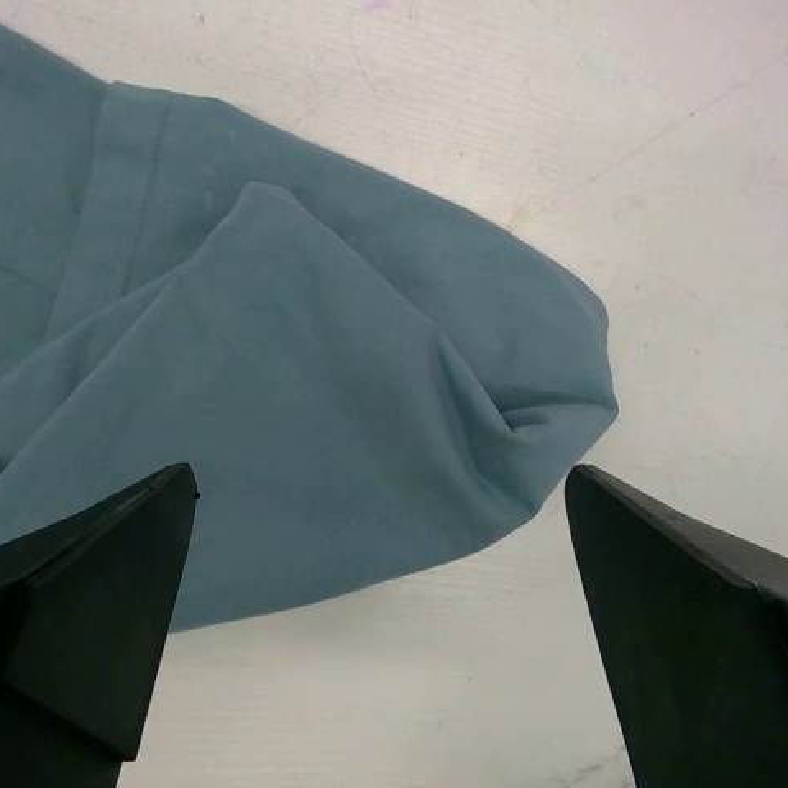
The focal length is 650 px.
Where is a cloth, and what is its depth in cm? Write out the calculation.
Location: (112, 283)
Opposite edges: (231, 107), (231, 618)
Apparent span = 618 - 107 = 511 px
Real span ≈ 21.3 cm
Depth = focal length · real span / apparent span = 650 · 21.3 / 511 = 27.1 cm
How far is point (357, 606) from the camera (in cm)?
28.9
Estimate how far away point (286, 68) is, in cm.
26.5
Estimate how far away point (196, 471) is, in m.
0.264
